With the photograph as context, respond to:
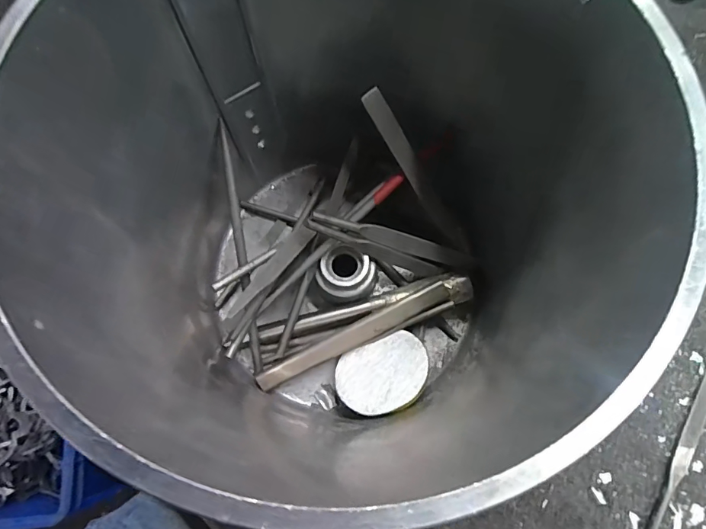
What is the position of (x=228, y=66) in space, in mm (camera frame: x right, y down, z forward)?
(-53, -84, 186)

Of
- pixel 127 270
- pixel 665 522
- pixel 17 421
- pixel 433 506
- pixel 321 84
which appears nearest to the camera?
pixel 433 506

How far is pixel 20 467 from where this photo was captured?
75.4cm

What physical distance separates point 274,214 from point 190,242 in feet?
0.19

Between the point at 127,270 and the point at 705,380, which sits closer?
the point at 127,270

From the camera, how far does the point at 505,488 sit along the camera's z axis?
85mm

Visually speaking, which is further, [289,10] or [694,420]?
[694,420]

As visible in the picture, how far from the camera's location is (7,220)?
0.361 feet

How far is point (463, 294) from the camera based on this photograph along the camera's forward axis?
0.24m

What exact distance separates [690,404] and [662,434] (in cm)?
2.6

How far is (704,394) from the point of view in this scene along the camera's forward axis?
0.26 metres

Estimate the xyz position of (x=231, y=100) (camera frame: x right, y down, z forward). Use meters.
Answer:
(-0.056, -0.076, 0.202)

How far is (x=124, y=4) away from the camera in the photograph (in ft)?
0.46

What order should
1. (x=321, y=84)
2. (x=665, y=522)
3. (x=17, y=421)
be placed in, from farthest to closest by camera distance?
(x=17, y=421)
(x=665, y=522)
(x=321, y=84)

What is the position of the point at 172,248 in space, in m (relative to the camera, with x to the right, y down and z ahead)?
(-0.087, -0.008, 0.212)

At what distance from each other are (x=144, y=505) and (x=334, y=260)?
0.910 ft

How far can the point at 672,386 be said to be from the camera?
0.855 feet

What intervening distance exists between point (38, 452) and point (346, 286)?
76.4 centimetres

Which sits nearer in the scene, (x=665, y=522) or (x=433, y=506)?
(x=433, y=506)

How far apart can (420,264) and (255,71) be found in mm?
127

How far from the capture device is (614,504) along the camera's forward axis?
0.24 metres

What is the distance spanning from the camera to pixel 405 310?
23.2cm

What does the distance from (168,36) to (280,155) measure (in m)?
0.10
